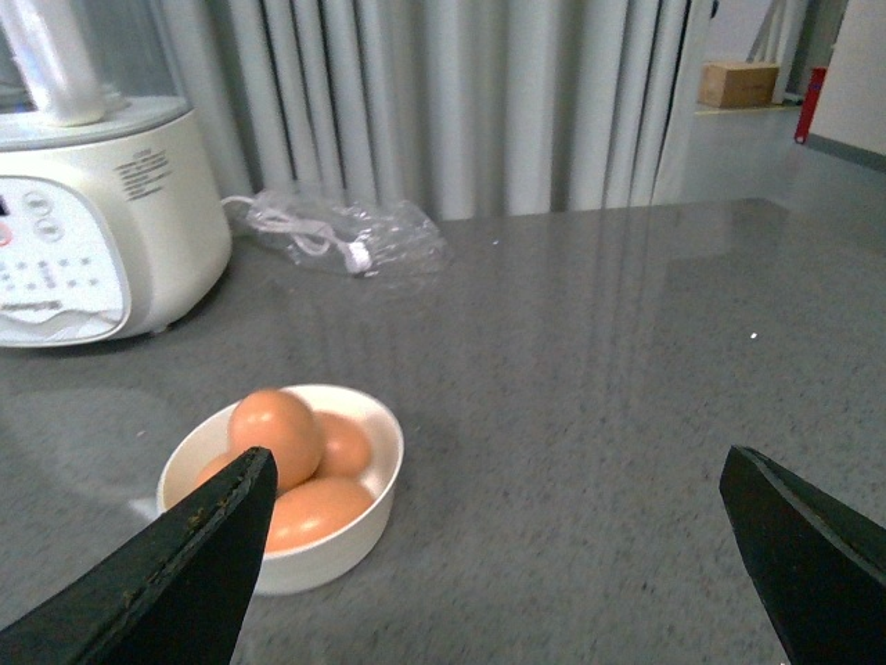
Hooking the bowl at 299,568 and towing it leftward across the picture would take it which way, toward the centre or away from the centre? -> away from the centre
A puck slides from the bowl at 299,568 horizontally toward the left border of the image. Will it go over the image's central vertical line? -> no
